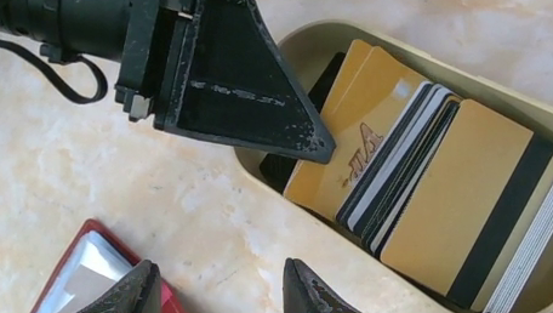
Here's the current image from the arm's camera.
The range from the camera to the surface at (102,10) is 21 cm.
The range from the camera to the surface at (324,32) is 30 cm.
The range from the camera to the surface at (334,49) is 32 cm.
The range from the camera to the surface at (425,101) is 27 cm.
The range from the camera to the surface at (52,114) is 43 cm.
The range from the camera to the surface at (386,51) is 29 cm.
